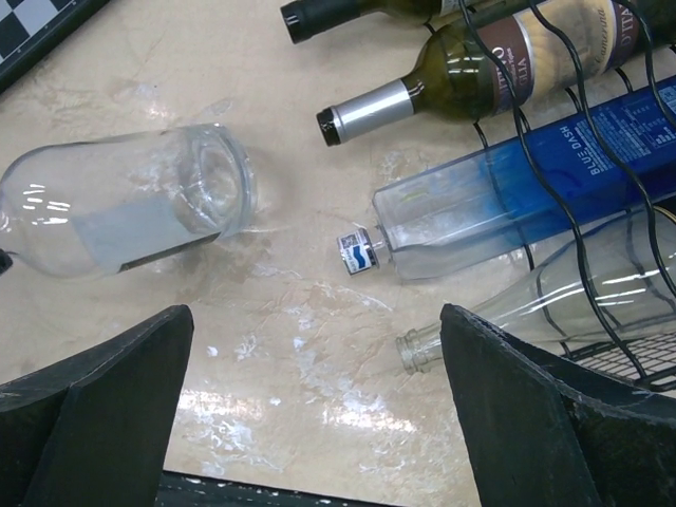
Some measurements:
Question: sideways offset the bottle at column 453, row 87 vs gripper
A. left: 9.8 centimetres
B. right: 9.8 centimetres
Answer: B.

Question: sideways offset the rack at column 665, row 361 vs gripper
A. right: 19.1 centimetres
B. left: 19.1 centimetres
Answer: A.

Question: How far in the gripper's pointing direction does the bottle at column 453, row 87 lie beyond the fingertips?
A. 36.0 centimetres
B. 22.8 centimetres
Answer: B.

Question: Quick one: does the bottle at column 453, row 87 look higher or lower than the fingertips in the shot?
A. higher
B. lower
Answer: A.

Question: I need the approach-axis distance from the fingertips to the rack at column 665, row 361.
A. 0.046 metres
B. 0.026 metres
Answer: A.

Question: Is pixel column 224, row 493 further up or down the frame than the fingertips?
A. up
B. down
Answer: B.

